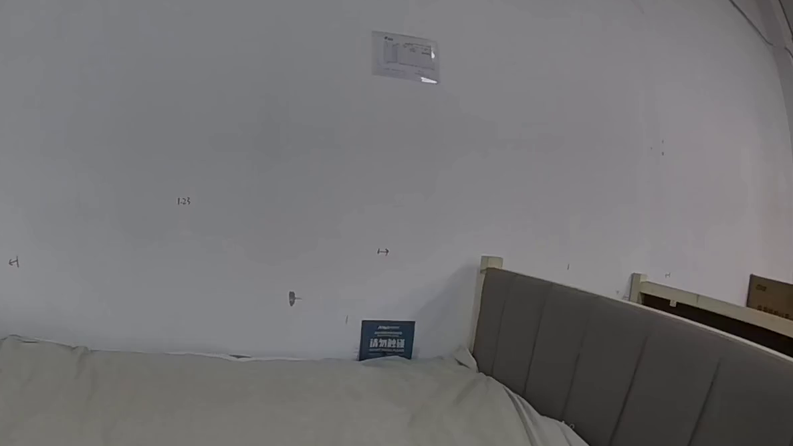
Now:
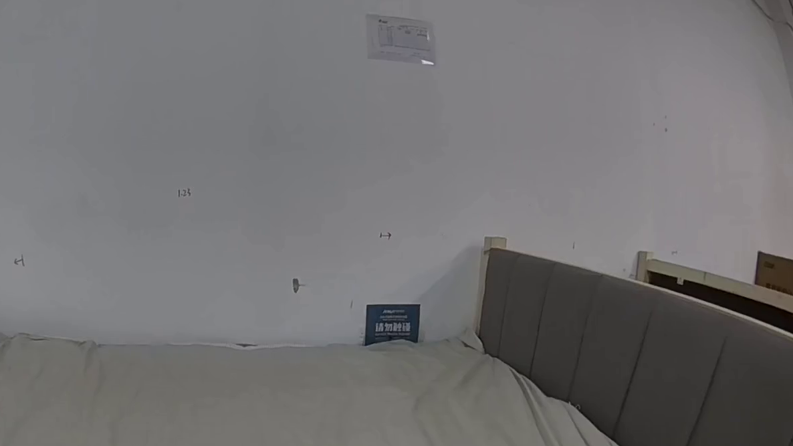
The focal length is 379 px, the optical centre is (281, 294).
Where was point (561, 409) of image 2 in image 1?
[555, 428]
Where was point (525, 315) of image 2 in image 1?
[519, 335]
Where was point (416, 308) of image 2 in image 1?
[411, 325]
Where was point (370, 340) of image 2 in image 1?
[364, 356]
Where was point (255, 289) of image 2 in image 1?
[251, 301]
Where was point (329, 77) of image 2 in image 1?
[333, 92]
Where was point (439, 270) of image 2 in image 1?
[435, 288]
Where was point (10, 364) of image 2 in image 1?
[1, 366]
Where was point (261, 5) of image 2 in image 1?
[268, 17]
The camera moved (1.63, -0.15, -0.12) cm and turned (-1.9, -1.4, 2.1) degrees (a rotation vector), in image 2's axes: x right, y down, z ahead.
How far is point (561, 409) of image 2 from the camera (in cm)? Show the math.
Match in image 1: (555, 428)
Lens distortion: too large to triangulate
Depth by eye ≈ 58.2 cm
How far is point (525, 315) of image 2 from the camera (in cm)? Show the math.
Match in image 1: (519, 335)
Lens distortion: too large to triangulate
Depth by eye ≈ 81.0 cm
